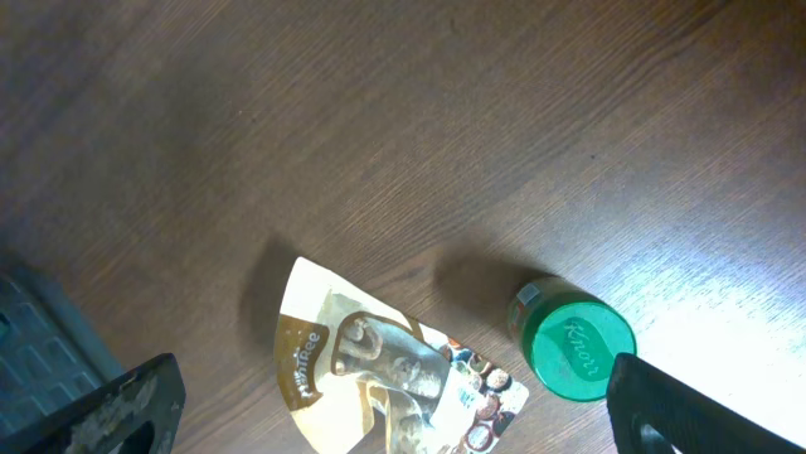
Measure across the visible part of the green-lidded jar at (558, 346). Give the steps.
Real size ≈ 6.2 cm
Opposite edges: (538, 376), (595, 296)
Size in pixels = √((595 − 538)² + (376 − 296)²) = 98 px
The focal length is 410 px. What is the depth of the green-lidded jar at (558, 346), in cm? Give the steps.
Depth = focal length × real size / size in pixels = 410 × 6.2 / 98 = 25.9 cm
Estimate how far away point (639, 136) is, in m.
0.322
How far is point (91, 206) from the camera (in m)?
0.363
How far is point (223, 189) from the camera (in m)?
0.352
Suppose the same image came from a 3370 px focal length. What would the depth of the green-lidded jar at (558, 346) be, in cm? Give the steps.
Depth = focal length × real size / size in pixels = 3370 × 6.2 / 98 = 213.2 cm
